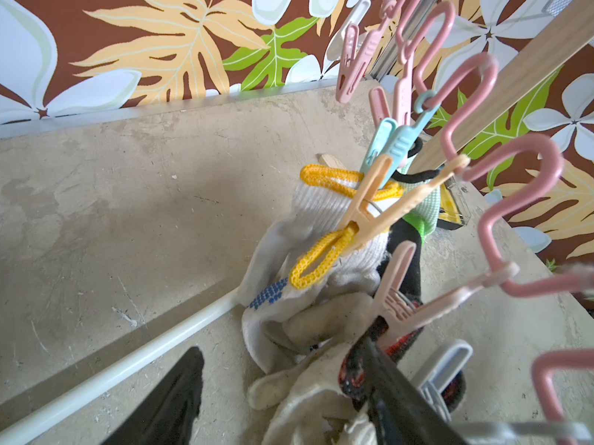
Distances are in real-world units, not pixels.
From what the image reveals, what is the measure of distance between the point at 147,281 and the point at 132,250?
3.3 centimetres

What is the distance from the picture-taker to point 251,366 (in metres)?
0.24

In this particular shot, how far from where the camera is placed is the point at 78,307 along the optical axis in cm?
20.3

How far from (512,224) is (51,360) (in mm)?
848

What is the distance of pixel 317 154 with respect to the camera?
1.376 ft

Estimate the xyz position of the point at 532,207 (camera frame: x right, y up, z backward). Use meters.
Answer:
(0.537, 0.033, -0.593)

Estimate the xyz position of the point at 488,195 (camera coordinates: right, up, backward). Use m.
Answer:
(0.482, 0.063, -0.651)

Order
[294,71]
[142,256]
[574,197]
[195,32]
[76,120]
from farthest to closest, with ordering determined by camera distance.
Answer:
[574,197] → [294,71] → [195,32] → [76,120] → [142,256]

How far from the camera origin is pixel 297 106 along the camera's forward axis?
46.0 centimetres

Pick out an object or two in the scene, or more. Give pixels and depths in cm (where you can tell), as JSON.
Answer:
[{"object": "dirty beige glove", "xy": [319, 324]}, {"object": "yellow cuff", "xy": [321, 175], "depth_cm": 15.8}, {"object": "pink clip", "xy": [395, 305]}, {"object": "white rod", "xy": [106, 373], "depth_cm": 18.8}]

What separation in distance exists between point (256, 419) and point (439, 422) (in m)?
0.21

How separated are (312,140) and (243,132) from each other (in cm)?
12.2

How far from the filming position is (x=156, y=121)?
31.9 cm

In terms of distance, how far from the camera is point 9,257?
19.8 cm

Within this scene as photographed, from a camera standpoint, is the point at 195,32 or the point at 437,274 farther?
the point at 437,274

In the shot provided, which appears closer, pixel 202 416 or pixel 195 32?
pixel 202 416

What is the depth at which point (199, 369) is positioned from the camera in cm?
8.9

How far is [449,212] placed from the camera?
0.44m
